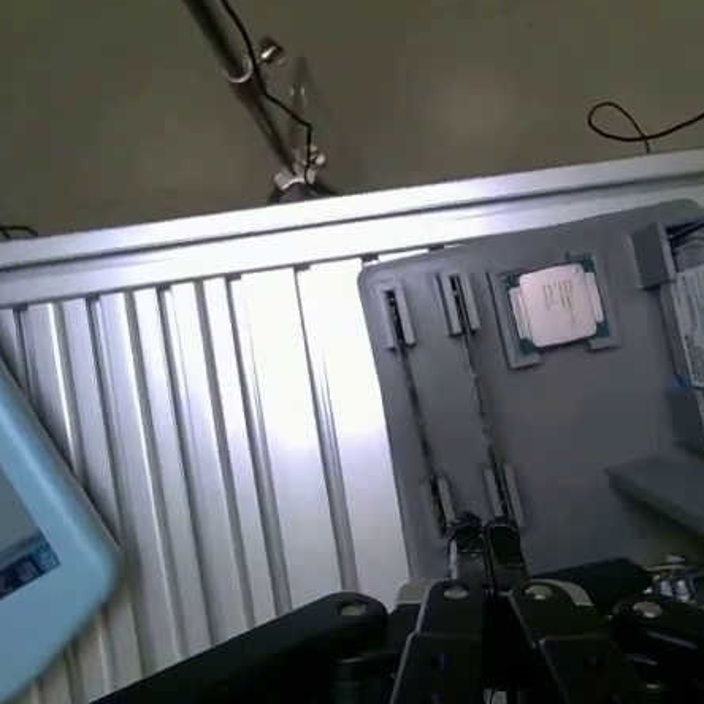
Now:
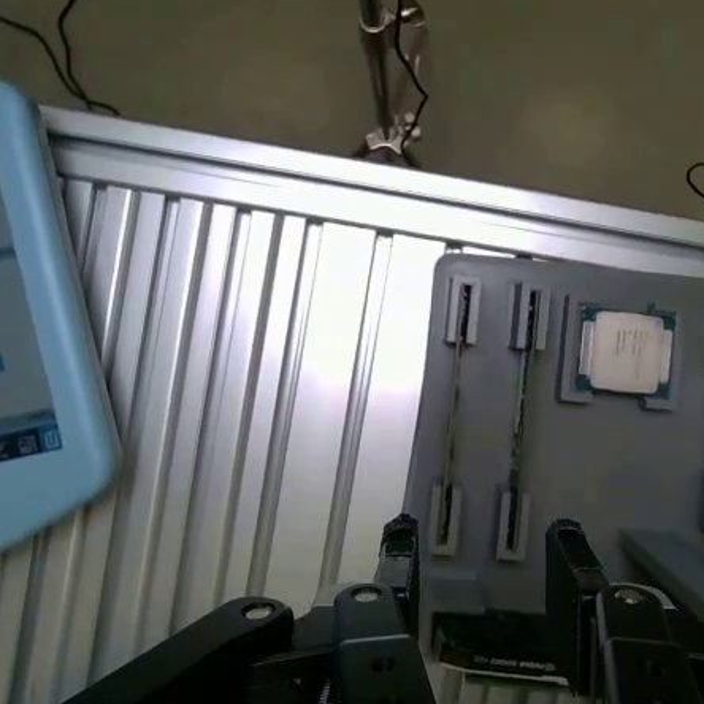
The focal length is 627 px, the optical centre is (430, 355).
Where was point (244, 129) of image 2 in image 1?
[160, 208]
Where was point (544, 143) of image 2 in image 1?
[448, 131]
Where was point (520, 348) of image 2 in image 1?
[458, 332]
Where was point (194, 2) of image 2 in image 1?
[72, 103]
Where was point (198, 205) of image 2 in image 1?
[119, 297]
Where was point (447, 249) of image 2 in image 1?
[365, 263]
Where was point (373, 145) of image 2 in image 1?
[283, 184]
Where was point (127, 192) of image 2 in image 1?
[48, 306]
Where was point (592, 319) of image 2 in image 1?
[516, 285]
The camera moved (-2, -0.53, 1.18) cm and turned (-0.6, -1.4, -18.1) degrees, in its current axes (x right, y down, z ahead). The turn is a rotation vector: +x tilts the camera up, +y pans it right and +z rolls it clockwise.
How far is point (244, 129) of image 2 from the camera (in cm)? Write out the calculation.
In image 1: (160, 208)
Lens distortion: small
Corrected for the turn = (160, 208) rotated by (0.6, 1.4, 18.1) degrees = (236, 129)
Parallax in x = 236 - 244 = -8 px, too small to triangulate
Depth ≈ 120.1 cm
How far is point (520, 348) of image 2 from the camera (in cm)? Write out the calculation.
In image 1: (458, 332)
Lens distortion: small
Corrected for the turn = (458, 332) rotated by (0.6, 1.4, 18.1) degrees = (480, 338)
Parallax in x = 480 - 520 = -40 px
Pixels from centre = 480 - 430 = 50 px
Depth = (focal length · move right - pixels from centre · move ahead) / parallax = (627 · (-2) - 50 · 1.18) / (-40) = (-1254 - 59) / (-40) = -1313 / (-40) = 32.8 cm
